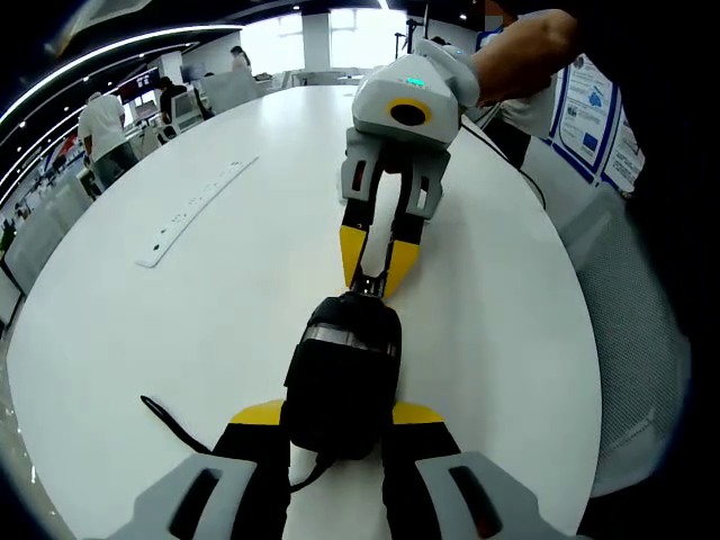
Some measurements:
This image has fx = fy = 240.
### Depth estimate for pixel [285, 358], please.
17.3 centimeters

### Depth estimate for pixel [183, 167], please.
40.9 centimeters

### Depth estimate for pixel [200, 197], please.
31.5 centimeters

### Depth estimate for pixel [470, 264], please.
23.3 centimeters

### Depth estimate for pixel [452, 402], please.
15.3 centimeters

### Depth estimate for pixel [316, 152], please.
39.5 centimeters

